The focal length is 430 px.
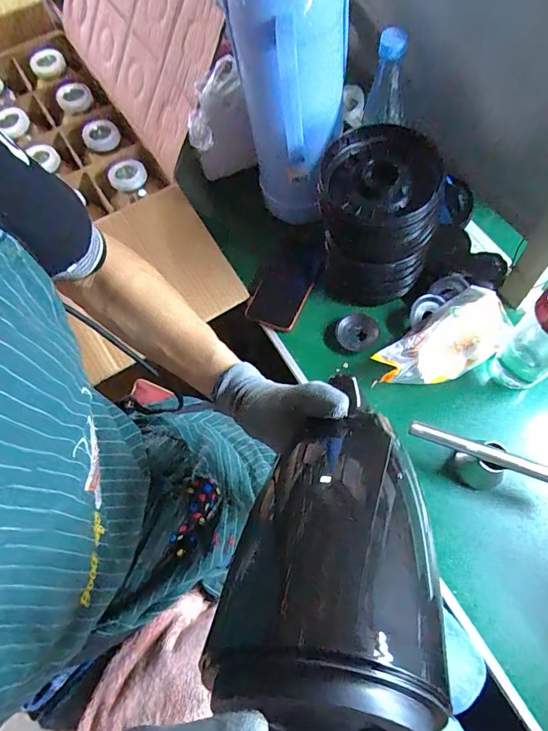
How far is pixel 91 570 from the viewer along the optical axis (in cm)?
31.8

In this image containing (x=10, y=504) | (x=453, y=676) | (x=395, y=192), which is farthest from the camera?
(x=395, y=192)

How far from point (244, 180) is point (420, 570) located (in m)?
0.588

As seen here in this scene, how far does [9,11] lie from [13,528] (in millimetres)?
1221

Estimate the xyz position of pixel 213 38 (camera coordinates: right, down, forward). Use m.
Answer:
(-0.070, -0.398, 0.575)

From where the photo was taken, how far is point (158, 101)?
26.97 inches

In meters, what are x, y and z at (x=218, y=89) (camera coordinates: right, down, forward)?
(-0.068, -0.360, 0.610)

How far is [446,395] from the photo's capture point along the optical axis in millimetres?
557

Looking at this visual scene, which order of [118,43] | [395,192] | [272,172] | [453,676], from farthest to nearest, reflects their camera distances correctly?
[118,43], [272,172], [395,192], [453,676]

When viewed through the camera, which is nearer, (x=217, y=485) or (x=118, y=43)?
(x=217, y=485)

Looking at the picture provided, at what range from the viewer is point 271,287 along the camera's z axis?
2.377 feet

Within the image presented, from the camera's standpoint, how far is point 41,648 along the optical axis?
27.7 cm

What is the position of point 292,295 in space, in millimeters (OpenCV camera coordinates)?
(34, -109, 701)

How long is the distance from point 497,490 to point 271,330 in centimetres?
37.3

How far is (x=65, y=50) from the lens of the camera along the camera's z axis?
0.894m

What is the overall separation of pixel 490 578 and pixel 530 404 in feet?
0.771

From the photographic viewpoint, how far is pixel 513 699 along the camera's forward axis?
0.407 m

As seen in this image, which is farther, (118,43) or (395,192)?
(118,43)

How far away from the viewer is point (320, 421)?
1.120ft

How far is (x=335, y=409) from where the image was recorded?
0.957 feet

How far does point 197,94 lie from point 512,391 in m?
0.573

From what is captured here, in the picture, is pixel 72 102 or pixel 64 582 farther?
pixel 72 102

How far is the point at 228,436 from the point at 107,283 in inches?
8.94
